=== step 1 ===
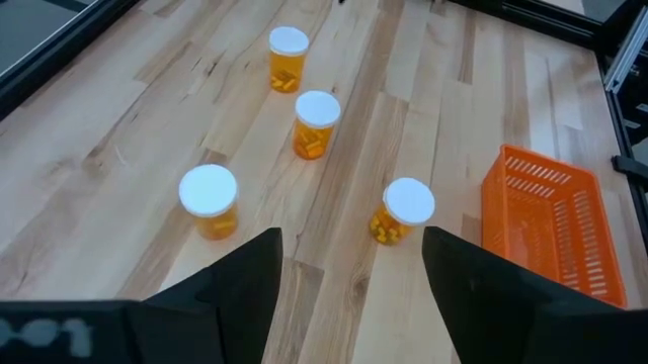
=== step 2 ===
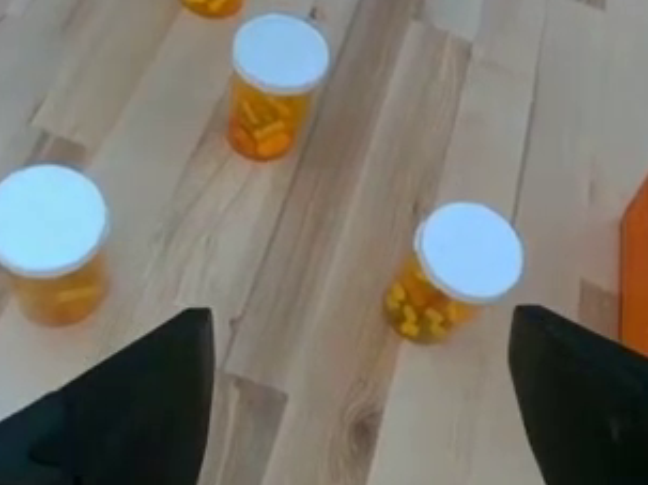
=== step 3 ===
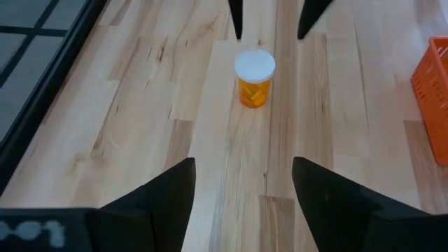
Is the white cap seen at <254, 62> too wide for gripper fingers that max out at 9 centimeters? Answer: No.
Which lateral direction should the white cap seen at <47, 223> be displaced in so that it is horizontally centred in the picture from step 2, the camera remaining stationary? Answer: right
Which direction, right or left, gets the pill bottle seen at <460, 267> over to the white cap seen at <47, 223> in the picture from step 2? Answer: left
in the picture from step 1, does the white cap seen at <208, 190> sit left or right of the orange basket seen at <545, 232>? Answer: left
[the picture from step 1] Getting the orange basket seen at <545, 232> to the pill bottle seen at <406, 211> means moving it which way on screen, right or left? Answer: left
